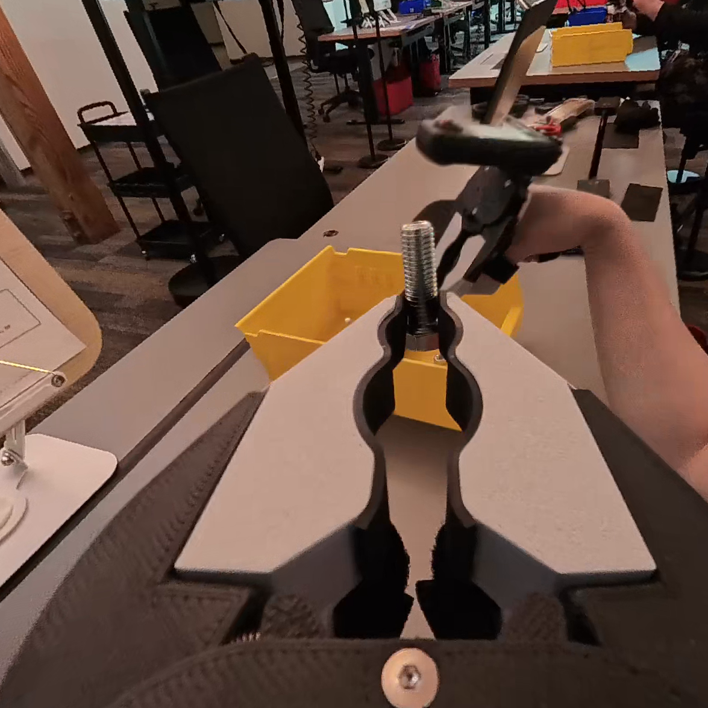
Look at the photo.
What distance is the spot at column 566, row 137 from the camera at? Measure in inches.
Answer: About 54.2 in.
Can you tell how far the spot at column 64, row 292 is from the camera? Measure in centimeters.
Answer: 53.3 cm from the camera.
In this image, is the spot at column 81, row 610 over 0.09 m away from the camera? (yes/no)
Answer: no
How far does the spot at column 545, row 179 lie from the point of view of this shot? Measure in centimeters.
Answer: That's 114.7 cm.
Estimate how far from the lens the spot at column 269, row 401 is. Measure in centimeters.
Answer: Somewhere near 9.7 cm.
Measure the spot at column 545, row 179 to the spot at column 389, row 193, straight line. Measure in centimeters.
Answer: Around 39.2 cm, point to point.
